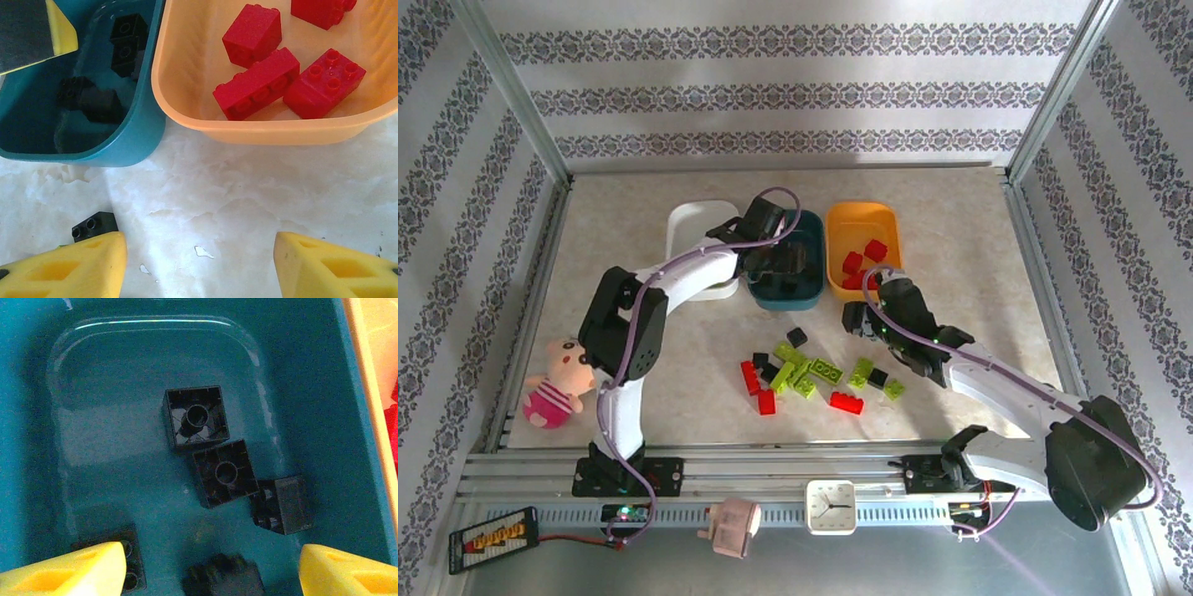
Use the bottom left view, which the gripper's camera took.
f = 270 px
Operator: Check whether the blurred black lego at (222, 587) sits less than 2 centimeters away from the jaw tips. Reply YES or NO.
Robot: NO.
